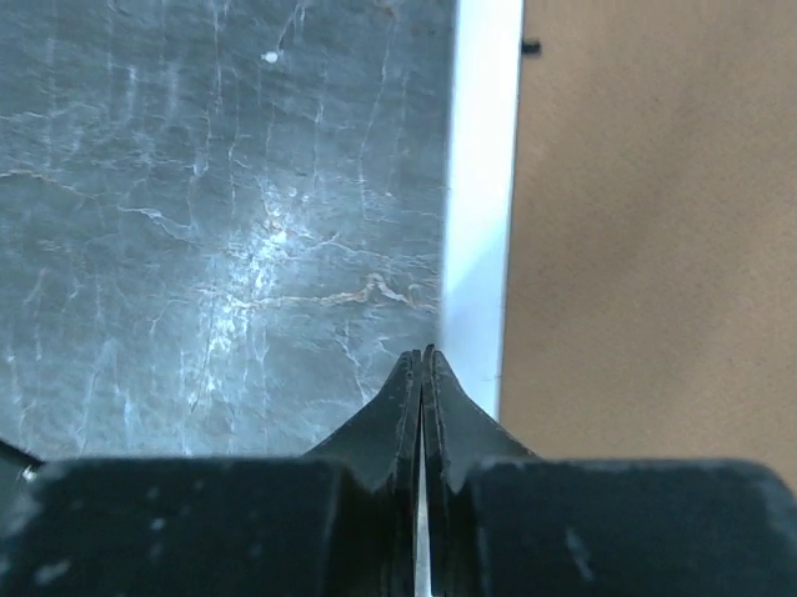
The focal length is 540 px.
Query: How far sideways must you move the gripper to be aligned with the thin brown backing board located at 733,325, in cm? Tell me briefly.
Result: About 9.8 centimeters right.
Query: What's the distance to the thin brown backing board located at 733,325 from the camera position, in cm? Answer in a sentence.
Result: It's about 17.0 centimeters away.
